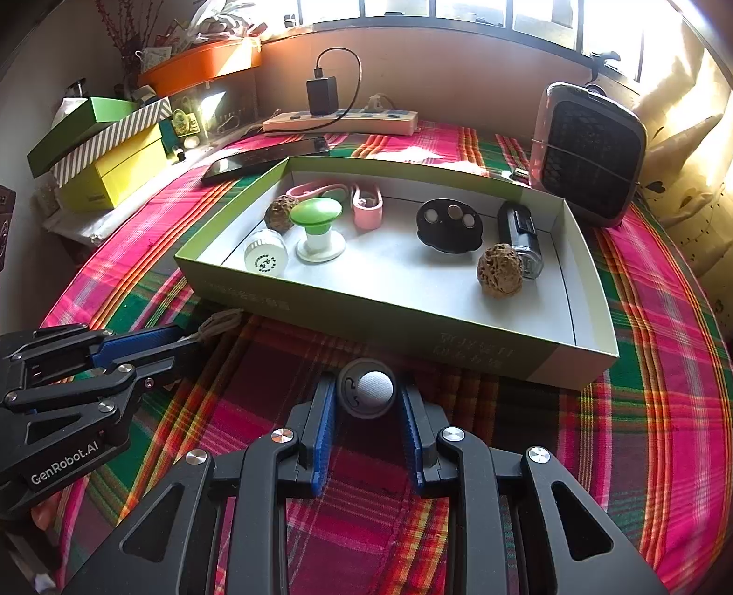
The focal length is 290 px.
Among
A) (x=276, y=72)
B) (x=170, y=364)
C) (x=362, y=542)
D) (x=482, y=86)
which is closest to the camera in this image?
(x=362, y=542)

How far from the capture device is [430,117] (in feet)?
1.533

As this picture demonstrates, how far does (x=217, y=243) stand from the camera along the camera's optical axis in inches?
6.87

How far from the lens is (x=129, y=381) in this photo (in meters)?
0.083

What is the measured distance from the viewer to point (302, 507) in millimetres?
92

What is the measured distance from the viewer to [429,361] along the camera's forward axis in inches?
5.34

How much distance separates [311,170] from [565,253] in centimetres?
21.8

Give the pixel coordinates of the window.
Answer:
(459, 10)

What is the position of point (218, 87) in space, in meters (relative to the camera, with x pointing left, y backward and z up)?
(0.287, -0.397, 0.419)

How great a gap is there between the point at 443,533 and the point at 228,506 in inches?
3.58

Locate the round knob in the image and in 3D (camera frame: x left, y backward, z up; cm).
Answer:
(365, 390), at (0.0, -10.5, -3.5)

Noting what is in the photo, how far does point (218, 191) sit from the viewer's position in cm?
27.6

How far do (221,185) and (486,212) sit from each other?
0.923 feet

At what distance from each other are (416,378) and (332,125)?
0.408 metres

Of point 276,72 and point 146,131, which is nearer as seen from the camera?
point 146,131

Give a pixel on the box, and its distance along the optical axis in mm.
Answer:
[412,322], 116 mm

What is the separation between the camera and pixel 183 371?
0.389 ft

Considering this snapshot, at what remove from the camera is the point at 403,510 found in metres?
0.091

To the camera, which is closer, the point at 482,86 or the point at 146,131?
the point at 146,131

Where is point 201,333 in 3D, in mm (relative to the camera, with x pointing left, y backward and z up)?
(89, -136, -19)
